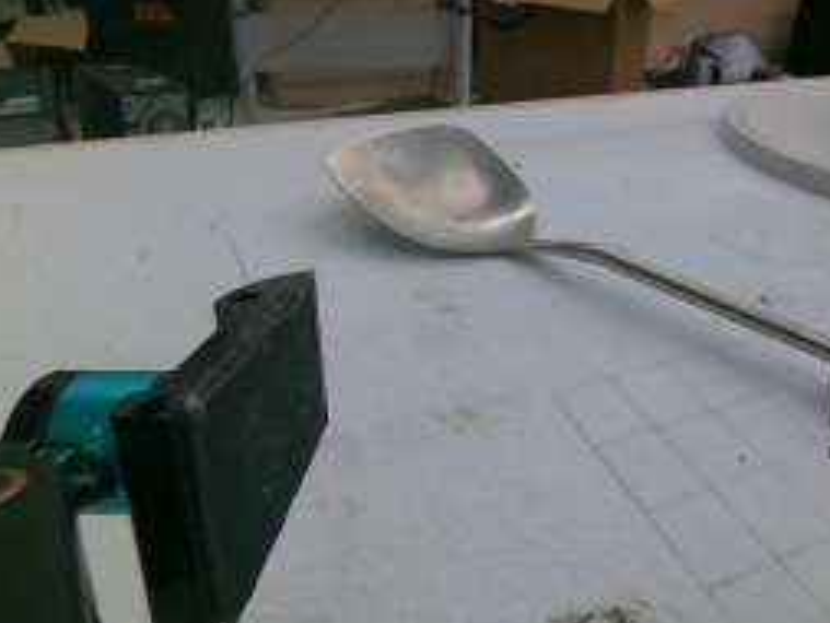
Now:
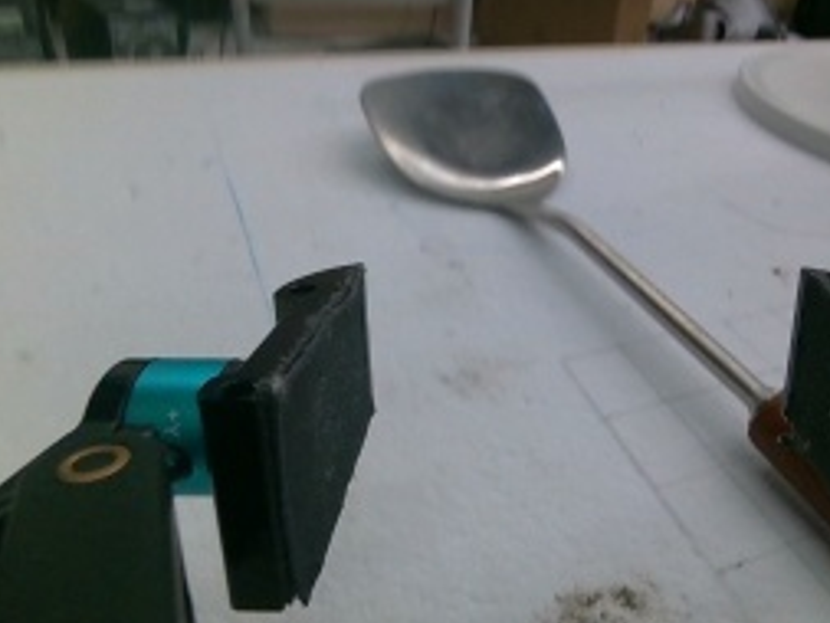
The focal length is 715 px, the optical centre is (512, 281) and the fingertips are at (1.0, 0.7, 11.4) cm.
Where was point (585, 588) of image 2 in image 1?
[578, 609]
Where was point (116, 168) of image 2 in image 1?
[125, 235]
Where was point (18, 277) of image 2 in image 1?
[33, 340]
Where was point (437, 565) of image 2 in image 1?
[434, 593]
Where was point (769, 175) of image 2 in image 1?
[754, 208]
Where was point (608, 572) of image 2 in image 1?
[600, 593]
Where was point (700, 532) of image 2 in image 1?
[690, 552]
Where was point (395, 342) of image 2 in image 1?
[392, 385]
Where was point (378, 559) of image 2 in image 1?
[377, 589]
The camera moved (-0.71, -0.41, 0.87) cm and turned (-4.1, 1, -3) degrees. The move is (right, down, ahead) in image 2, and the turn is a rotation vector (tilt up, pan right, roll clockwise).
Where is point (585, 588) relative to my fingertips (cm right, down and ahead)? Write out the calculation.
Same point in image 1: (578, 609)
Lens distortion: small
Without the rotation = (578, 609) rotated by (4.1, -1, 3) degrees = (548, 551)
Disparity in x = 548 - 585 = -37 px
Pixels from centre = 548 - 512 = 36 px
Depth = (focal length * move right - pixels from centre * move ahead) / disparity = (715 * (-0.71) - 36 * 0.87) / (-37) = (-507.65 - 31.32) / (-37) = -538.97 / (-37) = 14.6 cm
Right of the camera = (x - centre x) * depth / focal length = (585 - 512) * 14.6 / 715 = 1.5 cm
Down from the camera = (y - centre y) * depth / focal length = (588 - 281) * 14.6 / 715 = 6.3 cm
From the fingertips = (right, down, depth) - fingertips = (1.5, 6.3, 14.6) - (1.0, 0.7, 11.4) = (0.5, 5.6, 3.2) cm
Between the fingers? no
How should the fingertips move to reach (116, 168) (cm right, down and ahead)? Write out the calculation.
Same point in image 1: (125, 235)
Lens distortion: small
Without the rotation = (125, 235) rotated by (4.1, -1, 3) degrees = (110, 162)
Disparity in x = 110 - 116 = -6 px, too small to triangulate
Estimated depth ~ 26.7 cm
Right of the camera = (x - centre x) * depth / focal length = (116 - 512) * 26.7 / 715 = -14.8 cm
Down from the camera = (y - centre y) * depth / focal length = (168 - 281) * 26.7 / 715 = -4.2 cm
From the fingertips = (right, down, depth) - fingertips = (-14.8, -4.2, 26.7) - (1.0, 0.7, 11.4) = (-15.8, -4.9, 15.3) cm
Between the fingers? no
